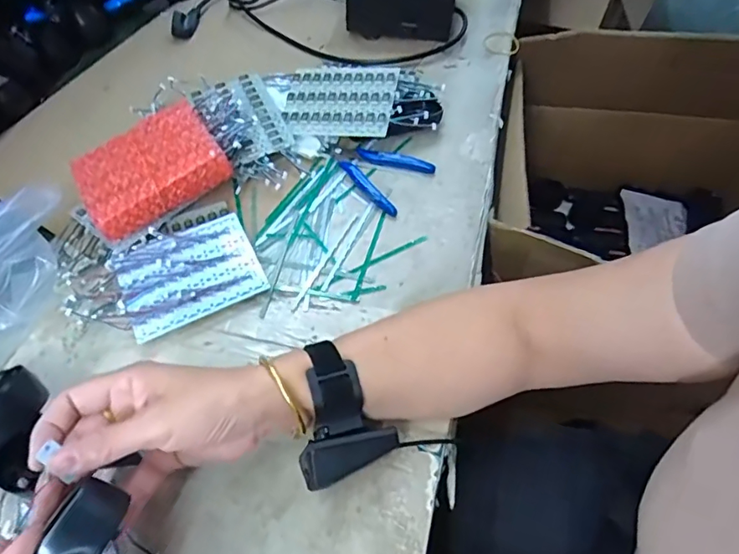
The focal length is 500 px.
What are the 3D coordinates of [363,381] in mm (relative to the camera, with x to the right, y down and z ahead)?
(-5, 76, 366)

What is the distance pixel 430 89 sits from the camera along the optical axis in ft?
1.923

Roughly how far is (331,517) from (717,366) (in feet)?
0.887

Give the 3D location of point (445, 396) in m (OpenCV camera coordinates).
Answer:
(0.058, 0.091, 0.388)

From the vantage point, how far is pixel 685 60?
743mm

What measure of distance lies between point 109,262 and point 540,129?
2.579ft

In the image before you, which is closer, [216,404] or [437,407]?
[216,404]

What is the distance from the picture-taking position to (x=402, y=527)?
369 mm

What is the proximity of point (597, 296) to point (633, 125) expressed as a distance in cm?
72.1

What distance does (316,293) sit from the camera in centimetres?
48.0

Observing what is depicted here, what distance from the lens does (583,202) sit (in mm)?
1019

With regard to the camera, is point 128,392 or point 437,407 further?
point 437,407

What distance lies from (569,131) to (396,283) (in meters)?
0.643

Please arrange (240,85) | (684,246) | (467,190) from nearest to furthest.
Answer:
(684,246), (467,190), (240,85)

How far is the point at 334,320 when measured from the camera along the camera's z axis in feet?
1.516

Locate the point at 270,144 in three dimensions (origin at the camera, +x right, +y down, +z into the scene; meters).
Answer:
(-0.111, -0.148, 0.559)

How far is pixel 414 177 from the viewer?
21.90 inches

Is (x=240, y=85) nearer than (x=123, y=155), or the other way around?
(x=123, y=155)

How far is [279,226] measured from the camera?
0.528m

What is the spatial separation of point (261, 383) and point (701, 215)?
1.007 m

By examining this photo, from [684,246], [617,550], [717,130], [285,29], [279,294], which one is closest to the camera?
[684,246]

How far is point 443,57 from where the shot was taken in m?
0.666

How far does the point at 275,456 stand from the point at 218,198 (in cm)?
28.7
